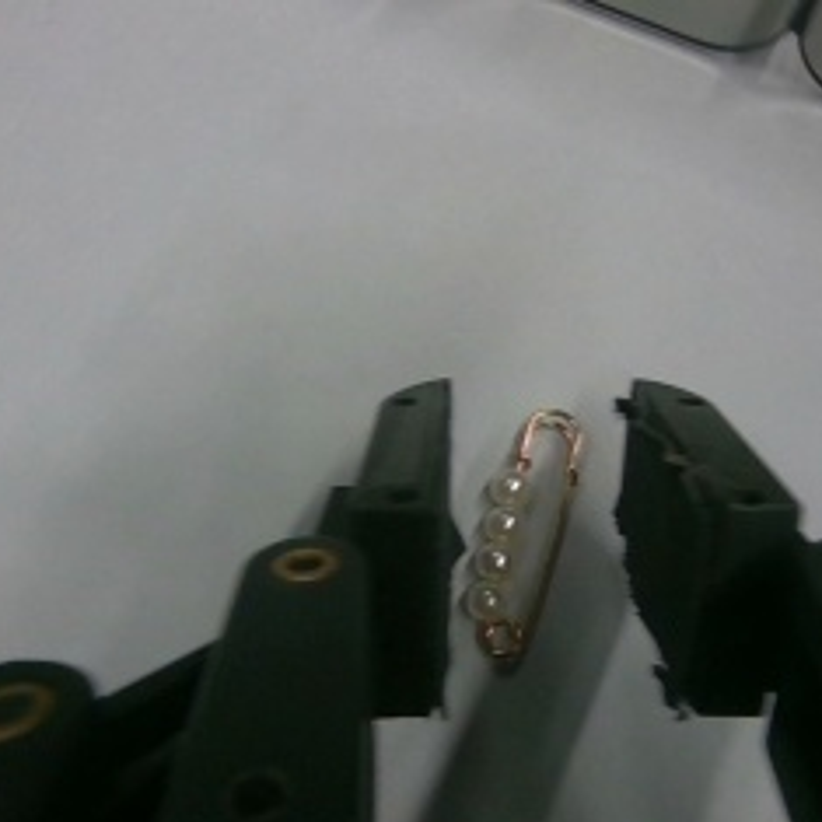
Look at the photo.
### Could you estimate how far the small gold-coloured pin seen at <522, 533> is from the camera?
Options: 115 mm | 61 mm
115 mm

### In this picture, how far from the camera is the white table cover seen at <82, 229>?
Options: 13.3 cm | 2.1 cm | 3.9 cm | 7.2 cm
13.3 cm

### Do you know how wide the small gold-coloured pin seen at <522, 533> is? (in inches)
0.5 in

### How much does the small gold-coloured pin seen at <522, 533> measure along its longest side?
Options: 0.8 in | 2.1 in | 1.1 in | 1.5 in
1.5 in

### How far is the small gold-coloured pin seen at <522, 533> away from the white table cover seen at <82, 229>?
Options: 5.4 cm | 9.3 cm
9.3 cm

